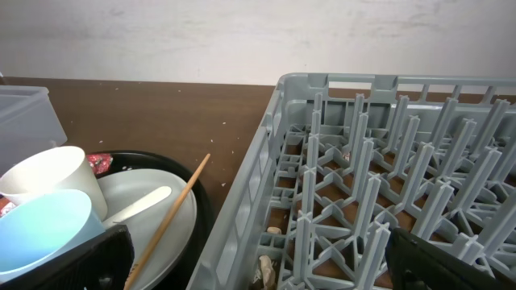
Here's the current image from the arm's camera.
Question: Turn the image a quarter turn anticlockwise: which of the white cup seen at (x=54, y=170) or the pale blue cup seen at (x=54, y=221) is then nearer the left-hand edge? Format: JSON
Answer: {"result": "the white cup"}

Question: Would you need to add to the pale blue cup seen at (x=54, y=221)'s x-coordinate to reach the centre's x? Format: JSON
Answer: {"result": "yes"}

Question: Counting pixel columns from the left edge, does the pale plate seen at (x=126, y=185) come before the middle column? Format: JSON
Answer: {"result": "yes"}

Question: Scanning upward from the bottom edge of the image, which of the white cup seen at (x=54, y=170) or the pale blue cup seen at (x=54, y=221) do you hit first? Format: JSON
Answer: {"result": "the pale blue cup"}

